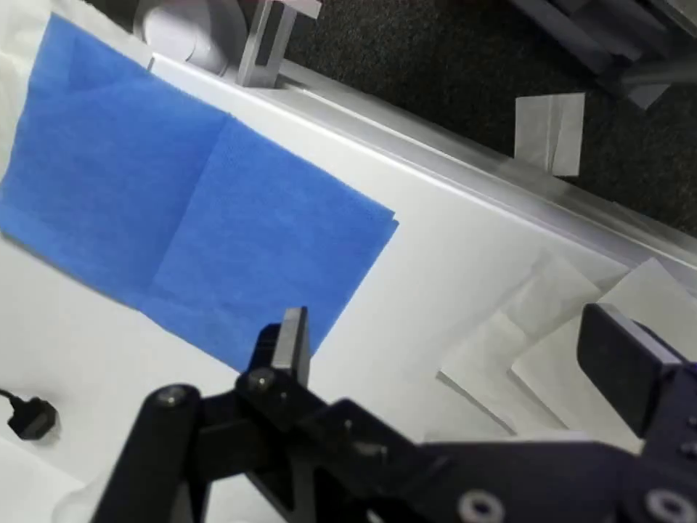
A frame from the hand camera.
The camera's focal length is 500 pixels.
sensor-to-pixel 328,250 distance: 483 mm
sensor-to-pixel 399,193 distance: 452 mm
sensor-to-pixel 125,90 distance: 466 mm
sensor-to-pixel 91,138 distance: 483 mm
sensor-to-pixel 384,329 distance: 496 mm
